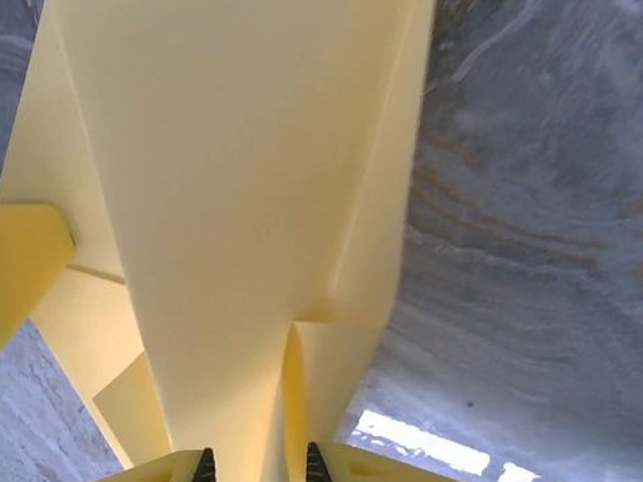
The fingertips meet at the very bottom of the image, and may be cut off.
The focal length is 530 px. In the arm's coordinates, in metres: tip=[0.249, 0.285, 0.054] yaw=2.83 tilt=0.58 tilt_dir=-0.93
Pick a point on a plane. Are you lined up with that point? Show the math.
Plane: at (240, 150)
Going straight down, the gripper lands at: (327, 405)
Offset right in the picture ≈ -0.016 m
Offset up in the picture ≈ 0.059 m
Picture right, in the arm's axes = (cos(yaw), sin(yaw)) = (cos(2.83), sin(2.83)) = (-0.952, 0.307)
Picture up, in the arm's axes = (-sin(yaw), cos(yaw)) = (-0.307, -0.952)
Move = offset right × picture right + offset up × picture up = -0.016 × (-0.952, 0.307) + 0.059 × (-0.307, -0.952) = (-0.003, -0.061) m
Goal = tip + move = (0.249, 0.285) + (-0.003, -0.061) = (0.246, 0.224) m
Distance to move = √((-0.003)² + (-0.061)²) = 0.061 m
Lined up (within 0.02 m)? 0.061 ≥ 0.02, so no
